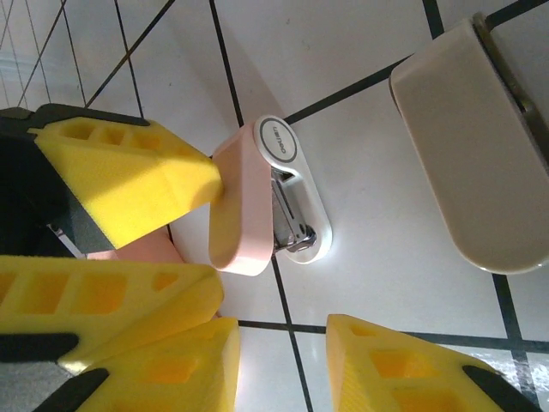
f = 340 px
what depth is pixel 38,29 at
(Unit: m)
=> Around 0.377 m
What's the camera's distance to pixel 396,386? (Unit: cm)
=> Around 5.7 cm
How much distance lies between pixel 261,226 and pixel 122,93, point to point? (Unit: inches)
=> Around 8.1 in
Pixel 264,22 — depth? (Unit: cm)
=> Around 15.8 cm
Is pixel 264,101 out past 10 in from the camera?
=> Nope
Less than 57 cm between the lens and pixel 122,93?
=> Yep
